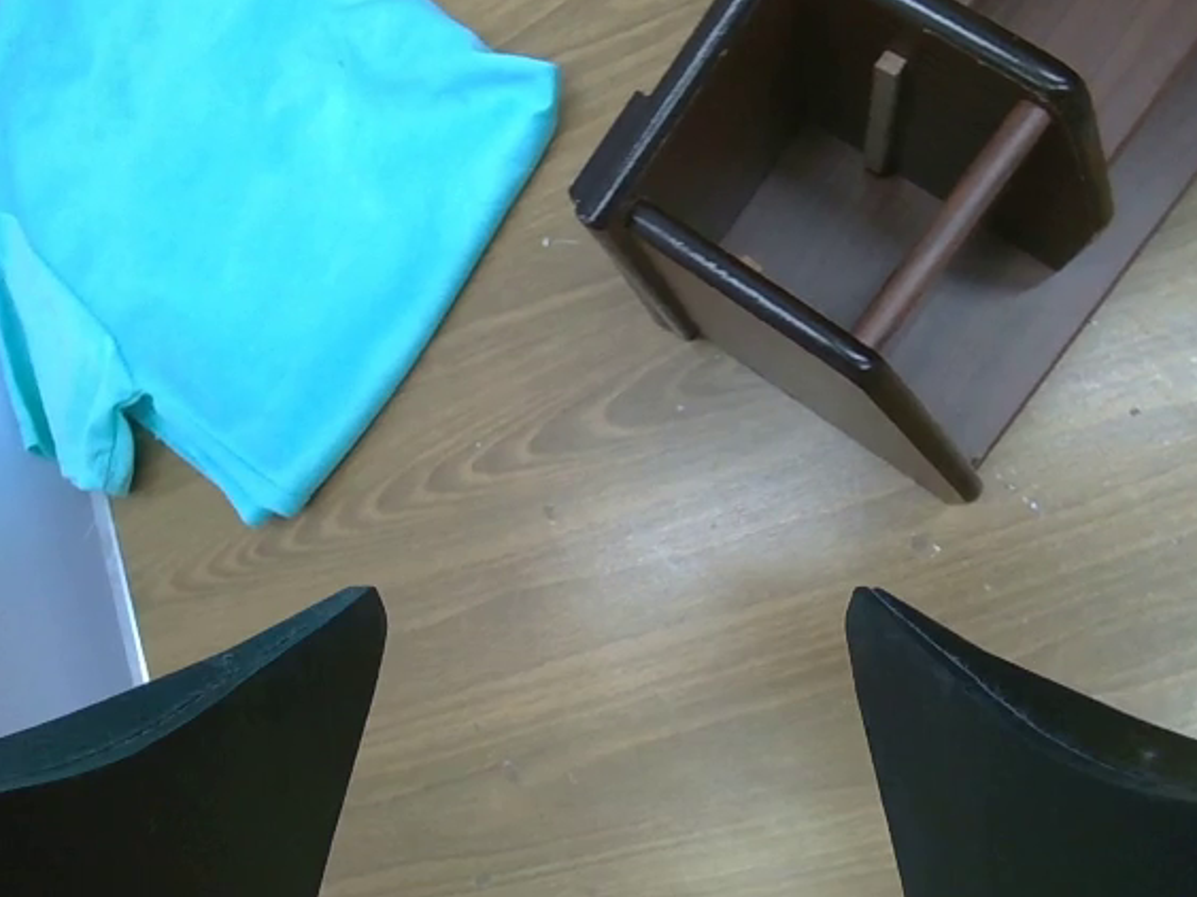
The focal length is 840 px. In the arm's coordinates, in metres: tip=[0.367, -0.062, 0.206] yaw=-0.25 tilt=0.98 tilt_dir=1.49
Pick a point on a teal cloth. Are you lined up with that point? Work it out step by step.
Teal cloth: pixel (241, 217)
Where the gripper would land if lowered straight down: (747, 585)
Offset right in the image ~ -0.232 m
Offset up in the image ~ 0.170 m
Image right, in the arm's axes = (cos(yaw), sin(yaw)) = (cos(-0.25), sin(-0.25)) = (0.969, -0.247)
Image up, in the arm's axes = (-sin(yaw), cos(yaw)) = (0.247, 0.969)
Move = offset right * image right + offset up * image up = -0.232 * (0.969, -0.247) + 0.170 * (0.247, 0.969) = (-0.183, 0.222) m
Target = tip + move = (0.367, -0.062) + (-0.183, 0.222) = (0.184, 0.160) m
Length of the move = sqrt((-0.183)**2 + 0.222**2) = 0.288 m
Lined up (within 0.02 m)? 0.288 >= 0.02, so no
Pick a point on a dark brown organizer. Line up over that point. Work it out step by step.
Dark brown organizer: pixel (855, 194)
Where the gripper would land if lowered straight down: (747, 585)
Offset right in the image ~ 0.045 m
Offset up in the image ~ 0.130 m
Image right, in the arm's axes = (cos(yaw), sin(yaw)) = (cos(-0.25), sin(-0.25)) = (0.969, -0.247)
Image up, in the arm's axes = (-sin(yaw), cos(yaw)) = (0.247, 0.969)
Move = offset right * image right + offset up * image up = 0.045 * (0.969, -0.247) + 0.130 * (0.247, 0.969) = (0.076, 0.115) m
Target = tip + move = (0.367, -0.062) + (0.076, 0.115) = (0.443, 0.053) m
Length of the move = sqrt(0.076**2 + 0.115**2) = 0.138 m
Lined up already (within 0.02 m)? 0.138 >= 0.02, so no
